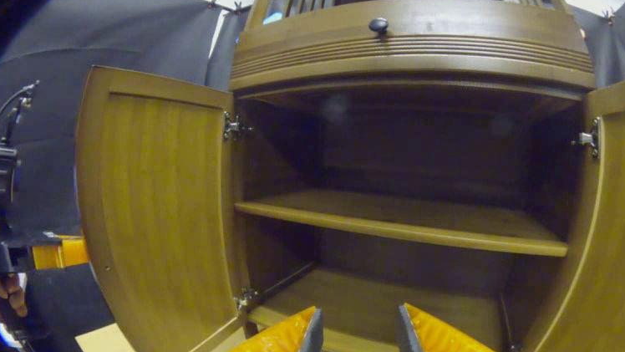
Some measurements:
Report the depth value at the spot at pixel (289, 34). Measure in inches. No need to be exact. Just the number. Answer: 14
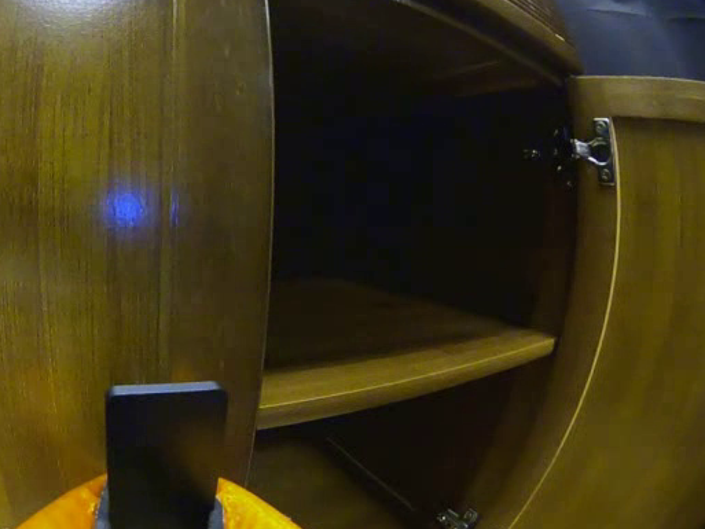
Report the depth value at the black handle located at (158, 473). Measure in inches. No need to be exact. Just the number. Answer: 4
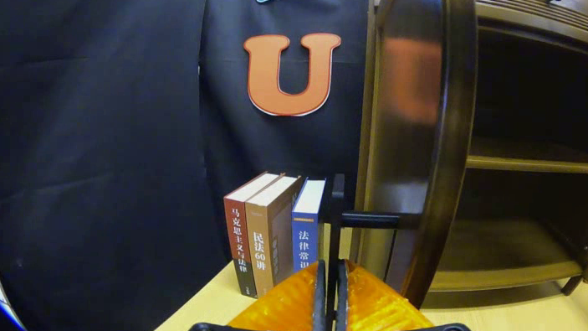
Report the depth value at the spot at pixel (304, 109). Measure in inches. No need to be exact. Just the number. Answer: 32
